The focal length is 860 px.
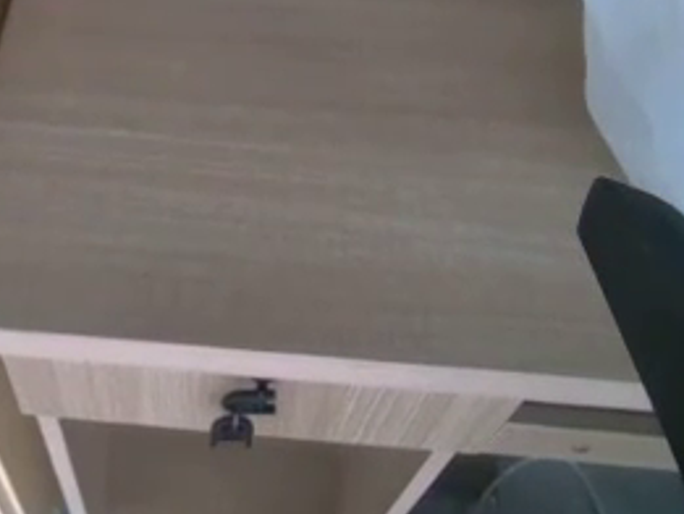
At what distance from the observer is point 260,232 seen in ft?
1.449

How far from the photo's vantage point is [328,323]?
1.375 ft

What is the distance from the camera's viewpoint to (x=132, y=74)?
1.590 feet

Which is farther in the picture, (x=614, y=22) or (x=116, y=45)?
(x=116, y=45)

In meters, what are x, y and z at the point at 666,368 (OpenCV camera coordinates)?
(0.039, 0.014, 0.117)

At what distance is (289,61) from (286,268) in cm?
14.6

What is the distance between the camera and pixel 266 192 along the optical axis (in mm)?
457

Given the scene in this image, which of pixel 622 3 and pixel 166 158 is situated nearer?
pixel 622 3

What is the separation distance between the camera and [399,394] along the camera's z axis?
0.484 meters

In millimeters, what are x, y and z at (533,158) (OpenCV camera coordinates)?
(100, -54, 504)

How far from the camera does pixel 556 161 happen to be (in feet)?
1.660

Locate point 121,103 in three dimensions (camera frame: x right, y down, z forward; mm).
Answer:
(-124, -86, 472)

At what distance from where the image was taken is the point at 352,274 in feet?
1.437

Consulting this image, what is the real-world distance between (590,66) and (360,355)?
17.4 cm

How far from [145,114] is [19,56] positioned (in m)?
0.086

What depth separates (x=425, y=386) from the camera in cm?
42.8

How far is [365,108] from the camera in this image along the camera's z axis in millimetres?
503

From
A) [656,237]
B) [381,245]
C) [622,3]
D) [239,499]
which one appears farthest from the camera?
[239,499]

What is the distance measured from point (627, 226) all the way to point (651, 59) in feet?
0.972

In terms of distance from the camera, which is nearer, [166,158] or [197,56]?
[166,158]

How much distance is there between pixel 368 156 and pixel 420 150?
0.030m

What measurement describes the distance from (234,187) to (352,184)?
0.206 feet

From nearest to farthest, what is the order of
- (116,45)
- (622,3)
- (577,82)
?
(622,3), (116,45), (577,82)
